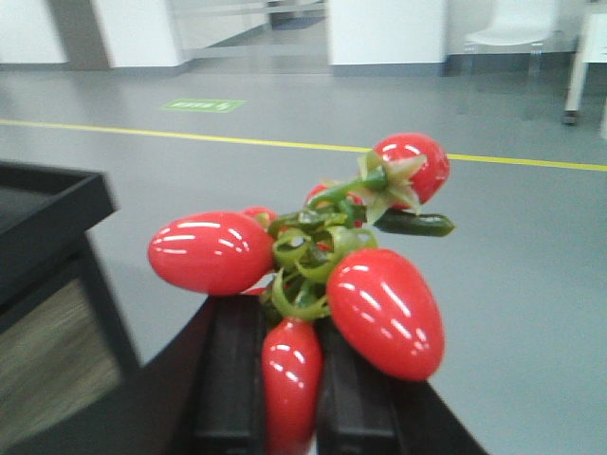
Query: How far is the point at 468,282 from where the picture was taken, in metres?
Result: I'd estimate 1.667 m.
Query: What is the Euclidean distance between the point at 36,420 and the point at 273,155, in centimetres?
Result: I'd say 200.7 cm.
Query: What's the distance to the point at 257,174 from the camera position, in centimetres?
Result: I'd estimate 263.6 cm.
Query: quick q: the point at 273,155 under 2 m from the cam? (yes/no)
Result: No.
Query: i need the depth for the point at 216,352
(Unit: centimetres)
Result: The point at 216,352 sits about 9.7 cm away.
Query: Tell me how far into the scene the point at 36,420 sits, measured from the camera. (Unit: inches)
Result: About 40.9 in.
